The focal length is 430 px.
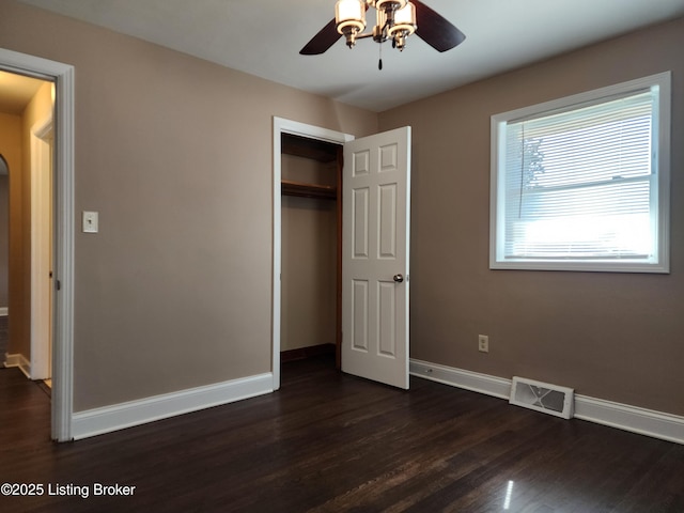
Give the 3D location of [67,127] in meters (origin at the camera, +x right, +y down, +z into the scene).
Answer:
(-1.56, -0.73, 2.44)

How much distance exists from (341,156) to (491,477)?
2818mm

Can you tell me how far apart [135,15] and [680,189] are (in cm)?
326

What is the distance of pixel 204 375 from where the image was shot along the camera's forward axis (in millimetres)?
3004

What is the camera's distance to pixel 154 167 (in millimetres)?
2770

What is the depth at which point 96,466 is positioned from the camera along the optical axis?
2.13 meters

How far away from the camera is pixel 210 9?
2.37 meters

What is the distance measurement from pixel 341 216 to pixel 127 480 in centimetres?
258

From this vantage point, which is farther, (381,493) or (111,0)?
(111,0)

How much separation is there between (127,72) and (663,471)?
370cm

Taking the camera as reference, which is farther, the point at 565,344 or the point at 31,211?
the point at 31,211

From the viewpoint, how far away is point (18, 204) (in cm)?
395

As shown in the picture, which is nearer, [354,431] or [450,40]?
[450,40]

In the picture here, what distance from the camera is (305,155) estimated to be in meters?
4.29

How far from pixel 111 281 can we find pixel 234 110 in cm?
148

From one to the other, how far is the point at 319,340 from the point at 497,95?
2.87 metres

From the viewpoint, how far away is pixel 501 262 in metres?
3.24

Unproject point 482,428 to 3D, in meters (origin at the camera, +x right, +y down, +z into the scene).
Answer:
(0.87, 1.06, 2.64)

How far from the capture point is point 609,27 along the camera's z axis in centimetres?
253

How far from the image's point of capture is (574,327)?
286 cm

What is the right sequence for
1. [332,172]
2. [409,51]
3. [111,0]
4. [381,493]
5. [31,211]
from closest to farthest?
1. [381,493]
2. [111,0]
3. [409,51]
4. [31,211]
5. [332,172]

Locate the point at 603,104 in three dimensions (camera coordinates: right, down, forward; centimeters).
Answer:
(169, -99, 277)

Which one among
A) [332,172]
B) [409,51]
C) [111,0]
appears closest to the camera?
[111,0]
